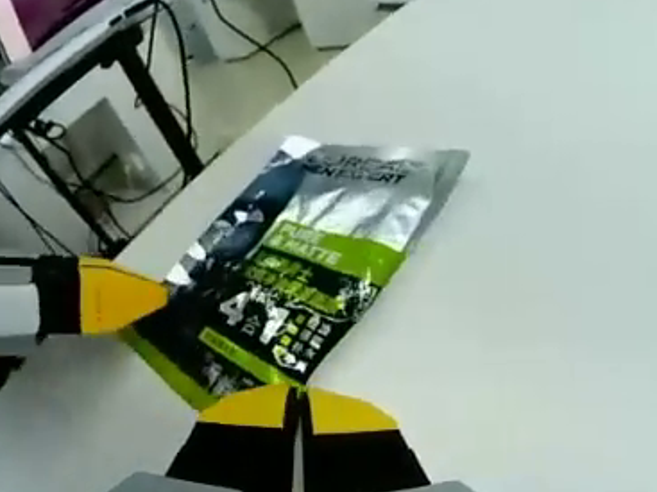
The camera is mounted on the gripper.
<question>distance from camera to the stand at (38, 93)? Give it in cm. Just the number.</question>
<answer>22.1</answer>
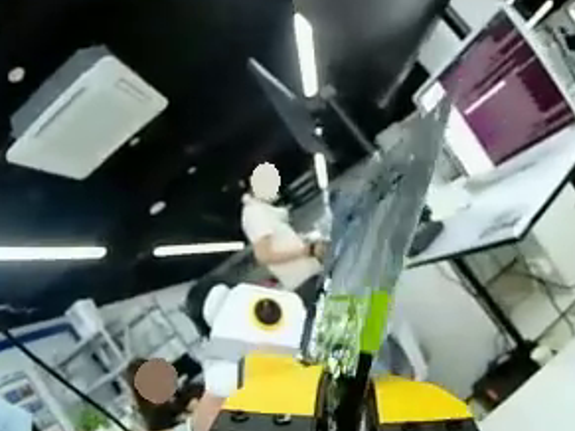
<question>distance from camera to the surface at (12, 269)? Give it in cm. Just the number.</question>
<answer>386.1</answer>
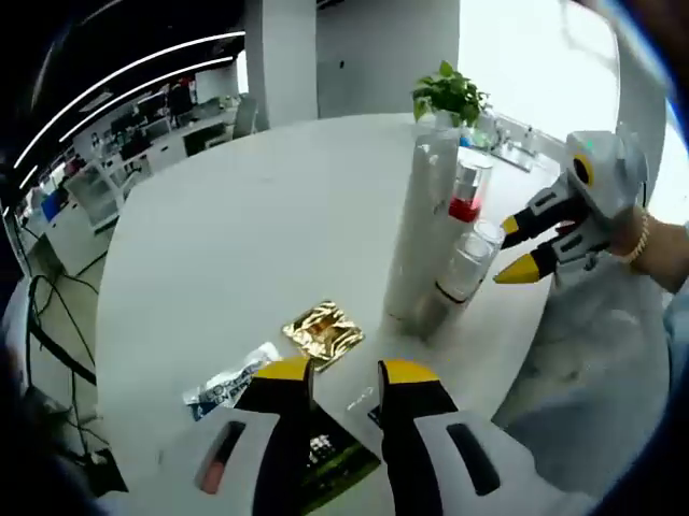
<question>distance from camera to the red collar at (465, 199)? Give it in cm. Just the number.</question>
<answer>15.8</answer>
